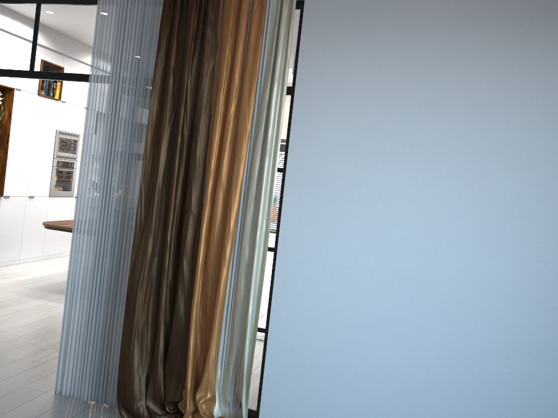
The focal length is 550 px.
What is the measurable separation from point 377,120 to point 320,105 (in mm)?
344

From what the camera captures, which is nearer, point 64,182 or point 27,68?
point 27,68

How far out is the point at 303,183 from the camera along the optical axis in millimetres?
3263

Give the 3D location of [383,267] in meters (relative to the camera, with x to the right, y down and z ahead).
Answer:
(0.60, 0.33, 3.16)

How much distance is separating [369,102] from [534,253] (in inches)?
47.5

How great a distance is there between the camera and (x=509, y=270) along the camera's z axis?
300cm

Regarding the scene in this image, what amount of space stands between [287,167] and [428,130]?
0.83 metres

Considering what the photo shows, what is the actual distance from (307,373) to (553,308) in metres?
1.39

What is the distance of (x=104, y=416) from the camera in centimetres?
339

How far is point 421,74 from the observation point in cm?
309

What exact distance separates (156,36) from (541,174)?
241 centimetres

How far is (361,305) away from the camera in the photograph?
10.5 ft

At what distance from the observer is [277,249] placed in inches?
130

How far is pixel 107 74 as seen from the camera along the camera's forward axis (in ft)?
11.6

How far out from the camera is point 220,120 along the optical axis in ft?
10.8

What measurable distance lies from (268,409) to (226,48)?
85.7 inches

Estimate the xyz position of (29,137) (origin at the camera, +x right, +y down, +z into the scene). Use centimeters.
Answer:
(-347, -100, 753)

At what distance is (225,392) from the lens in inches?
131

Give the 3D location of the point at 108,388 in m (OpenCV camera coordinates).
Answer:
(-1.09, 1.14, 3.54)

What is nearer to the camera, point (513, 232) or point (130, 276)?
point (513, 232)

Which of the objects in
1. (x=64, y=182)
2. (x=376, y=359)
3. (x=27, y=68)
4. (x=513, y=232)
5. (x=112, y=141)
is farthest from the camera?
(x=64, y=182)

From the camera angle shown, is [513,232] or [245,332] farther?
[245,332]

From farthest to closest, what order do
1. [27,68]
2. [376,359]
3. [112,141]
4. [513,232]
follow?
1. [27,68]
2. [112,141]
3. [376,359]
4. [513,232]
